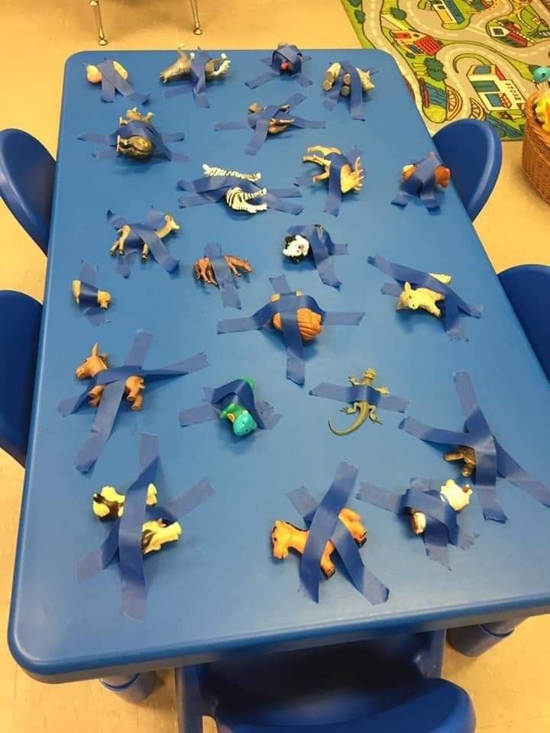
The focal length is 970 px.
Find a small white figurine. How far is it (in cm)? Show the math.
Location: (448, 498)
Opposite edges: (412, 525), (469, 485)
Span in the image = √((469 − 412)² + (525 − 485)²) = 70 px
True span ≈ 8.1 cm
Distance = focal length × true span ÷ span in the image = 970 × 8.1 ÷ 70 = 112.2 cm
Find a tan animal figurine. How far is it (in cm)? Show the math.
Location: (300, 537)
Opposite edges: (272, 544), (366, 532)
Span in the image = √((366 − 272)² + (544 − 532)²) = 95 px
True span ≈ 10.6 cm
Distance = focal length × true span ÷ span in the image = 970 × 10.6 ÷ 95 = 108.2 cm
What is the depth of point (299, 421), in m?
1.195
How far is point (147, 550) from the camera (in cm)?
107.2
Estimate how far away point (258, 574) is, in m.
1.069
